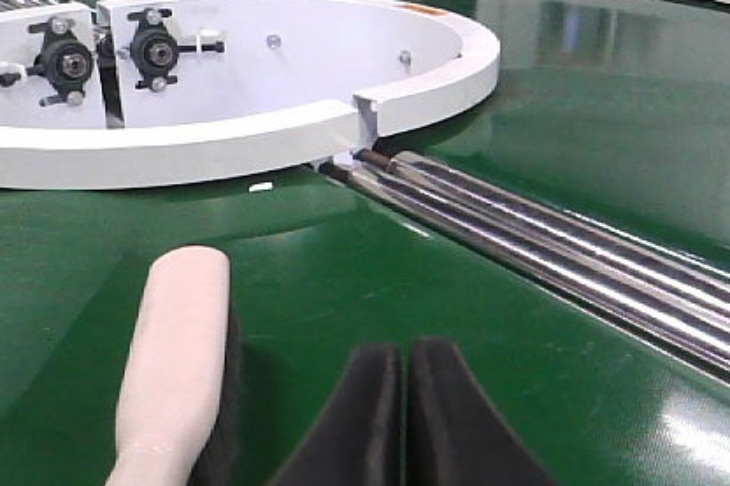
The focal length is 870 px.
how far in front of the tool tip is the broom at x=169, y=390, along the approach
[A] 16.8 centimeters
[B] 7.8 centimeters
[A] 16.8 centimeters
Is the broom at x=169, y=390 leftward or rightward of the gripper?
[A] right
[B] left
[B] left
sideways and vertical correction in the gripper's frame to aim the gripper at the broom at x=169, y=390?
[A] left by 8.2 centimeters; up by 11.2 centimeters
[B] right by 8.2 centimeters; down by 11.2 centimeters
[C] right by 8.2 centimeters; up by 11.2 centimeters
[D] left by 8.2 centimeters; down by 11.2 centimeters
[D] left by 8.2 centimeters; down by 11.2 centimeters
